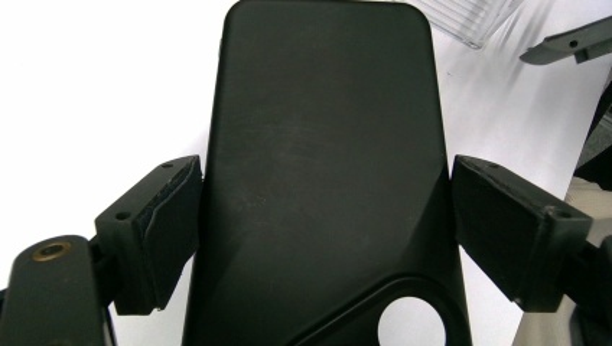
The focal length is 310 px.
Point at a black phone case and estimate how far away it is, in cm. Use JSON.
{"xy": [328, 241], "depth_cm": 8.4}
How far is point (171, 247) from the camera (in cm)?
7.1
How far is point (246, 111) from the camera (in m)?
0.095
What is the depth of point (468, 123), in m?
0.252
